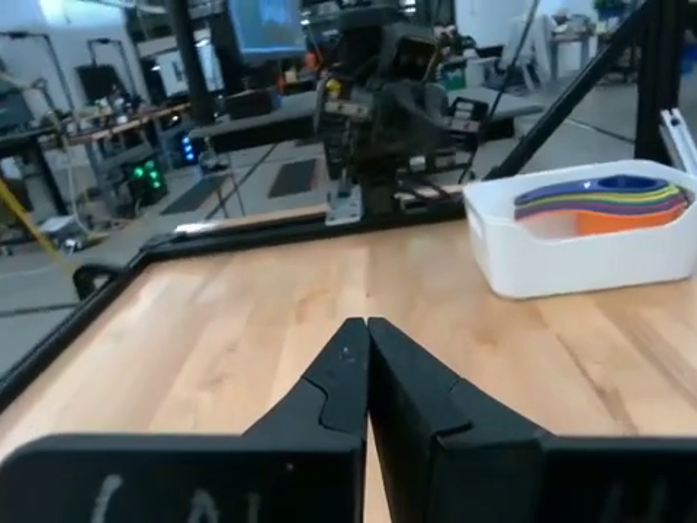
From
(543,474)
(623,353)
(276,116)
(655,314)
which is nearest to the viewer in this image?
(543,474)

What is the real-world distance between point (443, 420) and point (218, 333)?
0.45 m

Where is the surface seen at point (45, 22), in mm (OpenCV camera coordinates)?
(-2868, -2264, 4257)

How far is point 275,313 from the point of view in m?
0.51

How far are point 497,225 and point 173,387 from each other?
12.65 inches

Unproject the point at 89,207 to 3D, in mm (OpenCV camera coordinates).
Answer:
(-2468, -519, 4314)

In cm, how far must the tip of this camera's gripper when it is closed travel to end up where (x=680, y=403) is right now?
29.3

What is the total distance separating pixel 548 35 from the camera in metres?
4.71

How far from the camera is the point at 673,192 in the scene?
45.4cm

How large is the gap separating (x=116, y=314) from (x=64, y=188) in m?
4.39

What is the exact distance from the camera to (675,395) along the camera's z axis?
0.31 metres

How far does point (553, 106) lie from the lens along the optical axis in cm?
62.0

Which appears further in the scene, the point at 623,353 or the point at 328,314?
the point at 328,314

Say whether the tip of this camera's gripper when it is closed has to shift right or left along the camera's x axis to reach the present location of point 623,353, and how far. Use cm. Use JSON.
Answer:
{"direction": "right", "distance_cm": 20.0}

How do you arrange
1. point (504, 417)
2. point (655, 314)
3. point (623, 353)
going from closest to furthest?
point (504, 417) → point (623, 353) → point (655, 314)

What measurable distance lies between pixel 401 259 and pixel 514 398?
0.890ft

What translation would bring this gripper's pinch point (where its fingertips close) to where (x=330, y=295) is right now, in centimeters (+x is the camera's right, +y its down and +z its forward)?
(-2.5, 1.8, 41.3)

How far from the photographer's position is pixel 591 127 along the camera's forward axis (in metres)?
4.30

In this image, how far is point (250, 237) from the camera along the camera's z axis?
697 millimetres

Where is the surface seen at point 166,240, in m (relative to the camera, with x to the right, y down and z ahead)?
(-0.296, -0.034, 0.744)

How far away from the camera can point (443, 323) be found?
43.7 cm

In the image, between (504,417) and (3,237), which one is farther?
(3,237)

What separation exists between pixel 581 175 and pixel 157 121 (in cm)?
509.4

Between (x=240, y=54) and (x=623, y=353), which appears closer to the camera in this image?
(x=623, y=353)

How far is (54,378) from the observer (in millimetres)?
448

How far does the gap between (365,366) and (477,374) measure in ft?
1.00

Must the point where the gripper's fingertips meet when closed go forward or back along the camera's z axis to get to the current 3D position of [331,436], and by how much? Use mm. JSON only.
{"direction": "back", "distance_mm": 53}
